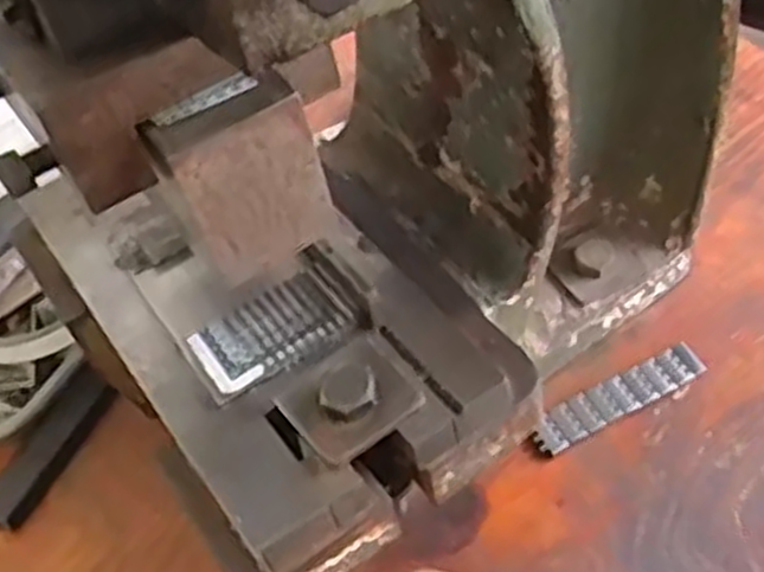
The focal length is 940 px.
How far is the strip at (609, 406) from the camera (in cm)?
43.4
